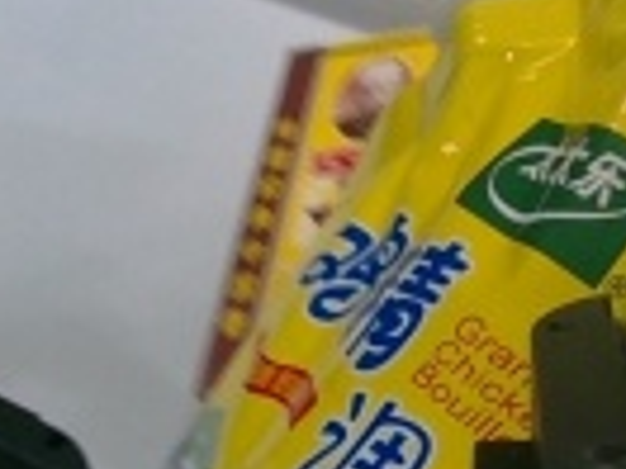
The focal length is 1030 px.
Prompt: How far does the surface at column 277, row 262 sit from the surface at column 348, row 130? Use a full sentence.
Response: The distance from the surface at column 348, row 130 to the surface at column 277, row 262 is 44 mm.

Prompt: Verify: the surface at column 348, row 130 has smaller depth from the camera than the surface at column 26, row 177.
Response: yep

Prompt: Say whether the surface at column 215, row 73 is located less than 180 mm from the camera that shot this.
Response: nope

